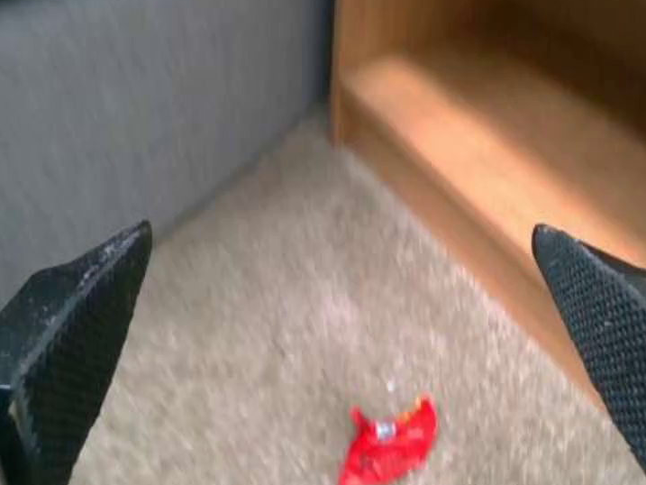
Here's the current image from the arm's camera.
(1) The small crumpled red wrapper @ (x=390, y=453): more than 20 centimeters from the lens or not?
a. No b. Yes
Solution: b
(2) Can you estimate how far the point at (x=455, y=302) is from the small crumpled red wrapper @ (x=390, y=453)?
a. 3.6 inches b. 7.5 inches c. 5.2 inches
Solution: c
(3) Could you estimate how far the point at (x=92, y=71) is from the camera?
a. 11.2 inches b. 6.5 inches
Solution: a
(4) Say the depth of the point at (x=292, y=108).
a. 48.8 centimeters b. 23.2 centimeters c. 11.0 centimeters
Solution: a
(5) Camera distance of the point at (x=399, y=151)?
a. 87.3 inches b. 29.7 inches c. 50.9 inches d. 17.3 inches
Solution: d
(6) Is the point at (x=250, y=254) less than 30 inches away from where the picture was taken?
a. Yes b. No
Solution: a
